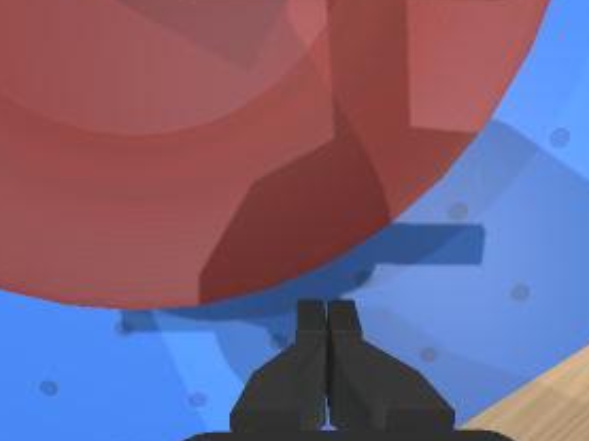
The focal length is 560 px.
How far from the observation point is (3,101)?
0.134 meters

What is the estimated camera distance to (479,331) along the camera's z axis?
0.529 ft

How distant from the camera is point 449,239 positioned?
0.151 meters

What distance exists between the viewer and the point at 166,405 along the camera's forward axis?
0.557ft

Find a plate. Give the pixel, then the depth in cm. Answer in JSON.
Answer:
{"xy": [222, 22], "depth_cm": 12.9}
